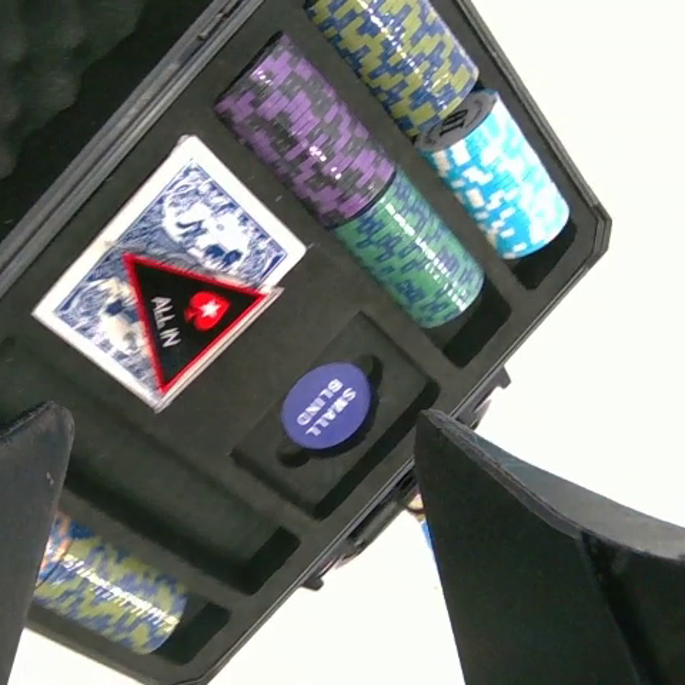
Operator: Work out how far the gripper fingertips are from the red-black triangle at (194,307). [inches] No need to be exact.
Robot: 4 in
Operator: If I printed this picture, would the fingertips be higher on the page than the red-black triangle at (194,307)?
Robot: No
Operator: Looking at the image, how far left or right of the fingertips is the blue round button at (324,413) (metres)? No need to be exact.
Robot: Right 0.04 m
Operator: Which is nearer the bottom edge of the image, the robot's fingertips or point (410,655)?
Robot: Point (410,655)
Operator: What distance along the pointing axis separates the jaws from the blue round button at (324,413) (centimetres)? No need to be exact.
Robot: 9 cm
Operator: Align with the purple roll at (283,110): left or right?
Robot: Right
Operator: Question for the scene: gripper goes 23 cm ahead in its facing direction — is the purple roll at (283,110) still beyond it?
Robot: No
